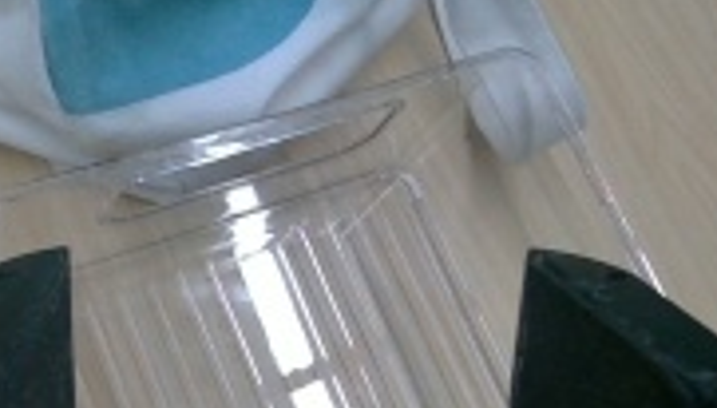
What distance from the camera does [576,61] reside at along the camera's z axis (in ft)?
1.19

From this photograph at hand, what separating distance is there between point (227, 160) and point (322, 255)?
4.5cm

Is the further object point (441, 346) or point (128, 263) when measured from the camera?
point (441, 346)

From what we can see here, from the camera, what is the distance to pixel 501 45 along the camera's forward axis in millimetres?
253

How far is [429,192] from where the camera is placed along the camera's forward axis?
12.24 inches

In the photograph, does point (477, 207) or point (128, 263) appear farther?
point (477, 207)

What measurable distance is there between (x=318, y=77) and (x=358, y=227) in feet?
0.20

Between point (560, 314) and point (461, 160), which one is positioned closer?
point (560, 314)

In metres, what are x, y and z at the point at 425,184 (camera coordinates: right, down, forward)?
(0.022, -0.007, 0.311)

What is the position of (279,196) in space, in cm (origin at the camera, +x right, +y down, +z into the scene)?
(-2.7, -0.3, 28.7)

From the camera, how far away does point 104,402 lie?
0.24 metres

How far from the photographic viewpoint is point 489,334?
0.30m

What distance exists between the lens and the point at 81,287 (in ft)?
0.82

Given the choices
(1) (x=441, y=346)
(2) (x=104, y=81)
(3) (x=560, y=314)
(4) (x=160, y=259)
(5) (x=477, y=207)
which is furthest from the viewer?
(5) (x=477, y=207)

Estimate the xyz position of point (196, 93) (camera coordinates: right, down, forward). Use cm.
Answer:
(-4.4, -3.0, 23.1)

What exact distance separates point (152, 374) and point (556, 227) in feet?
0.52

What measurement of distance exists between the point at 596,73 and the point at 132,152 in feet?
0.67

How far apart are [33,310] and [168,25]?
15.5 centimetres

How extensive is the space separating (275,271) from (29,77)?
0.328ft

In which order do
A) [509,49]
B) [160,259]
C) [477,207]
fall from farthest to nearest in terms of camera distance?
[477,207] > [160,259] > [509,49]

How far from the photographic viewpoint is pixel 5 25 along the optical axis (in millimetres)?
219

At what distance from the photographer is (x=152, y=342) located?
0.829 ft

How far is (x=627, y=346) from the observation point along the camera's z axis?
85 millimetres
